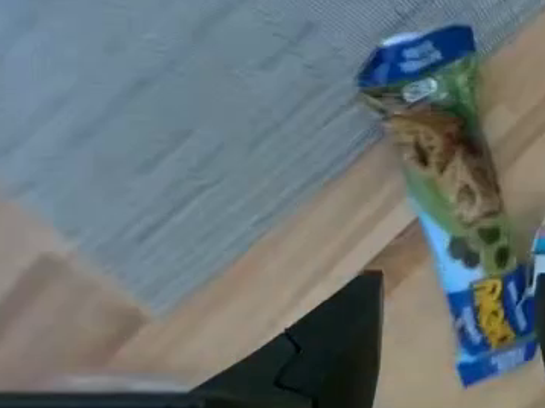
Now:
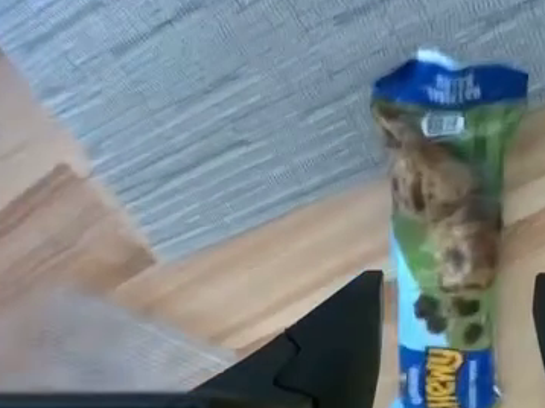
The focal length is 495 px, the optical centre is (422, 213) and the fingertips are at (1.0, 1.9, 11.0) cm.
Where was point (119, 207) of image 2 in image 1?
[106, 278]
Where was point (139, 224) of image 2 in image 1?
[126, 288]
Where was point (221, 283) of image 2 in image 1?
[212, 321]
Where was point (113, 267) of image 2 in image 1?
[108, 338]
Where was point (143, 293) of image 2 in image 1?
[143, 351]
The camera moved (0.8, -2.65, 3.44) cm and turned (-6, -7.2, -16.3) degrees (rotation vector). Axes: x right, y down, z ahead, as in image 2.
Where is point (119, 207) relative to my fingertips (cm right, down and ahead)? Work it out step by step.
In image 1: (106, 278)
Lens distortion: small
With the camera's turn undone = (106, 278) rotated by (6, 7.2, 16.3) degrees = (189, 147)
Parallax in x = 189 - 119 = 70 px
Pixels from centre = 189 - 422 = -233 px
Depth = (focal length · move right - pixels from centre · move ahead) / parallax = (495 · 0.8 - (-233) · 3.44) / 70 = (396 - (-801.52)) / 70 = 1197.52 / 70 = 17.1 cm
Right of the camera = (x - centre x) · depth / focal length = (119 - 422) · 17.1 / 495 = -10.5 cm
Down from the camera = (y - centre y) · depth / focal length = (207 - 213) · 17.1 / 495 = -0.2 cm
From the fingertips = (right, down, depth) - fingertips = (-10.5, -0.2, 17.1) - (1.0, 1.9, 11.0) = (-11.5, -2.1, 6.1) cm
Is that point where the fingertips would close? no
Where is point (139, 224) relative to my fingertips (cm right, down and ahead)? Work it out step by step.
In image 1: (126, 288)
Lens distortion: small
With the camera's turn undone = (126, 288) rotated by (6, 7.2, 16.3) degrees = (203, 161)
Parallax in x = 203 - 139 = 64 px
Pixels from centre = 203 - 422 = -219 px
Depth = (focal length · move right - pixels from centre · move ahead) / parallax = (495 · 0.8 - (-219) · 3.44) / 64 = (396 - (-753.36)) / 64 = 1149.36 / 64 = 18.0 cm
Right of the camera = (x - centre x) · depth / focal length = (139 - 422) · 18.0 / 495 = -10.3 cm
Down from the camera = (y - centre y) · depth / focal length = (224 - 213) · 18.0 / 495 = 0.4 cm
From the fingertips = (right, down, depth) - fingertips = (-10.3, 0.4, 18.0) - (1.0, 1.9, 11.0) = (-11.3, -1.5, 7.0) cm
Is that point where the fingertips would close? no
